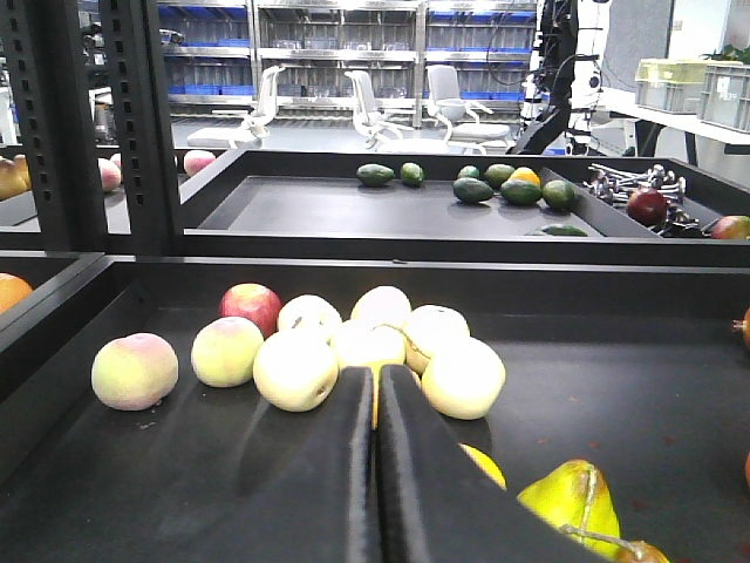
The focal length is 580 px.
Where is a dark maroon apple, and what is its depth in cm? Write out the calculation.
Position in the image: (646, 207)
Endpoints: (632, 196), (666, 216)
Size in the image = √((666 - 632)² + (216 - 196)²) = 39 px
Actual size ≈ 7.7 cm
Depth = focal length × actual size / size in the image = 580 × 7.7 / 39 = 114.5 cm
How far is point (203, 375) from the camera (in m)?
0.630
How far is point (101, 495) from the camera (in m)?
0.493
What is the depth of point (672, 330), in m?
0.789
